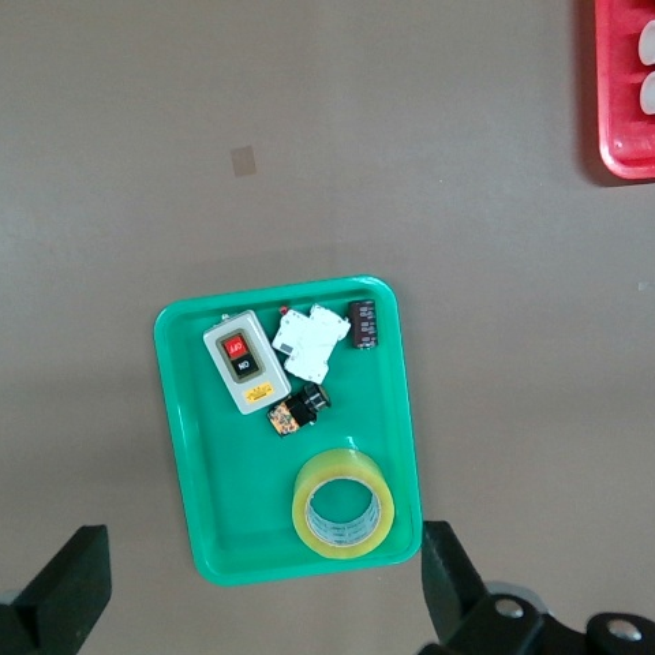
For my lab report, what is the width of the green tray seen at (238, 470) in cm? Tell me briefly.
roughly 26.3 cm
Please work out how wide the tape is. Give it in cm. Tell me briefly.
Somewhere near 10.8 cm.
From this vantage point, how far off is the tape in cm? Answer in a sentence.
It's 58.7 cm away.
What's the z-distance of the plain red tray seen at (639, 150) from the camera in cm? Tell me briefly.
Somewhere near 56.1 cm.
